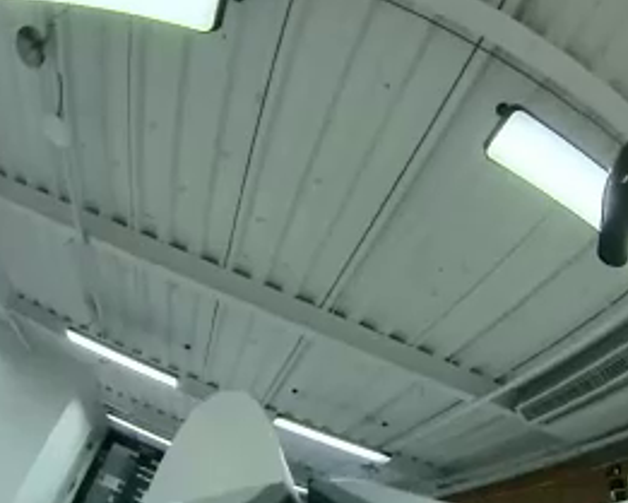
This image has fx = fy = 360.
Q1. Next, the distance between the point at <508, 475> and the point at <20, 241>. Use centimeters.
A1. 554.8 cm

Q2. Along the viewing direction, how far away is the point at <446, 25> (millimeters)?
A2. 1314 mm

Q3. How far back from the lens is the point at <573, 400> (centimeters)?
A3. 214.5 cm

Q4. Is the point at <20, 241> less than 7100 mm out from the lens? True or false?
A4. true

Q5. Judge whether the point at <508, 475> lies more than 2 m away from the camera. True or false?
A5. true

